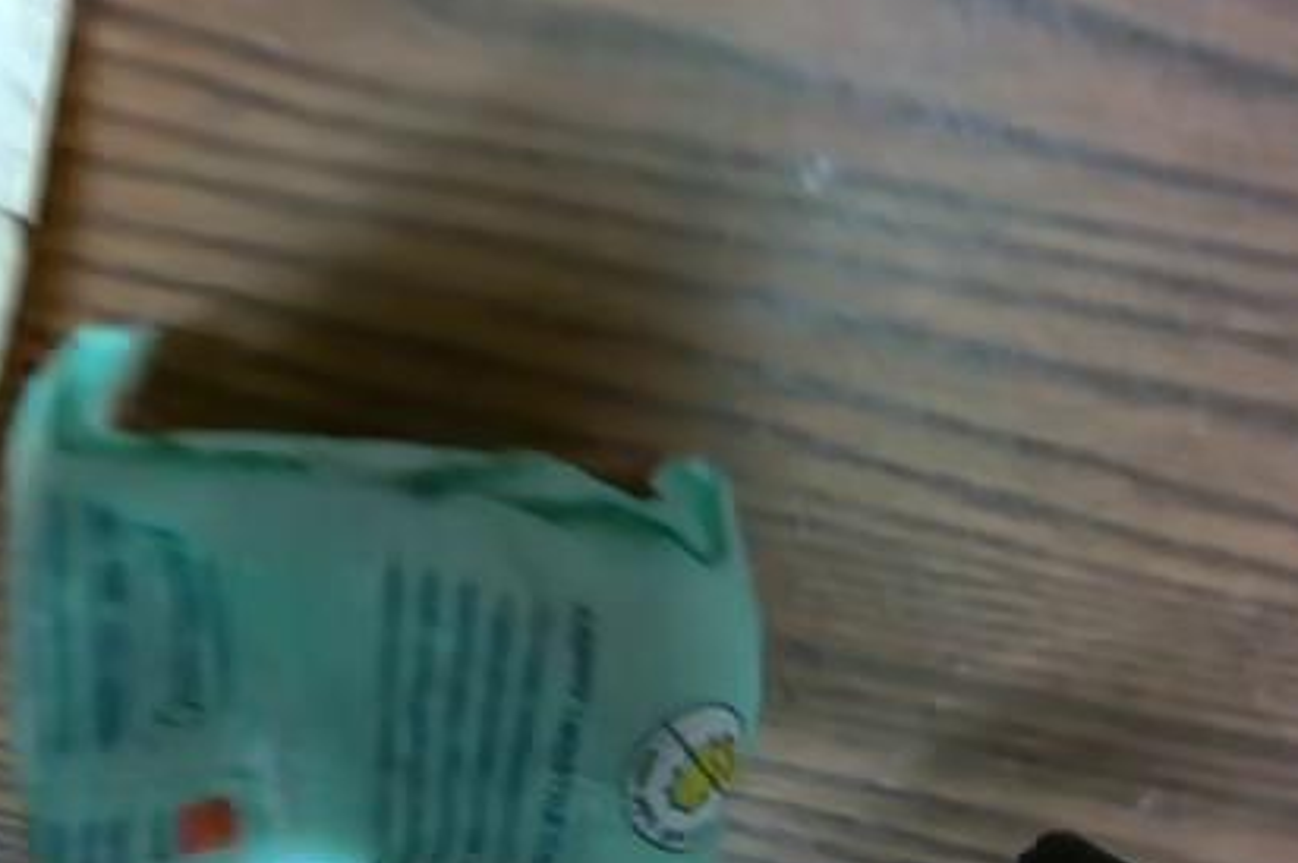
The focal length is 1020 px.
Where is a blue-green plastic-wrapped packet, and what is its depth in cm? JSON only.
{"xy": [389, 656], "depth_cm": 8.3}
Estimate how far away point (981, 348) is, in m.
0.107
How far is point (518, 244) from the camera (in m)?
0.109
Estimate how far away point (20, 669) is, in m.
0.086
